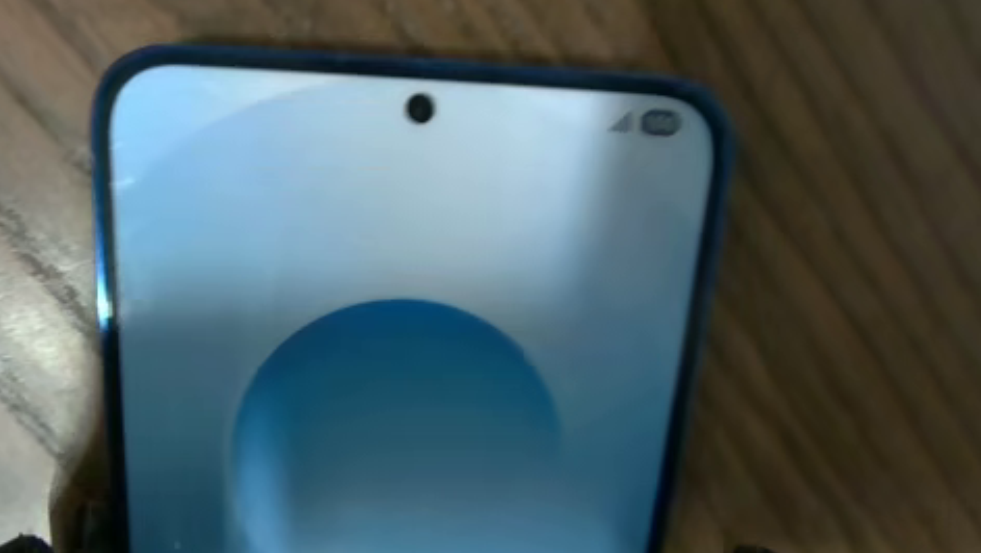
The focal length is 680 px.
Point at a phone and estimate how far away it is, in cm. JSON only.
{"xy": [406, 235], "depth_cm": 8.4}
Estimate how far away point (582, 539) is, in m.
0.097
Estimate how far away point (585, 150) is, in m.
0.082
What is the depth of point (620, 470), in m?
0.095
